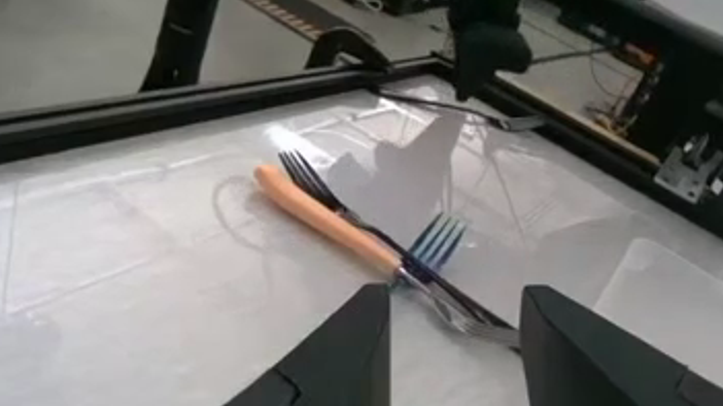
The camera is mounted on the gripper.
Estimate depth: the spot at (423, 66).
Answer:
77.2 cm
Estimate depth: the spot at (643, 180).
Answer:
71.8 cm
Estimate depth: the spot at (180, 83).
Answer:
214.6 cm
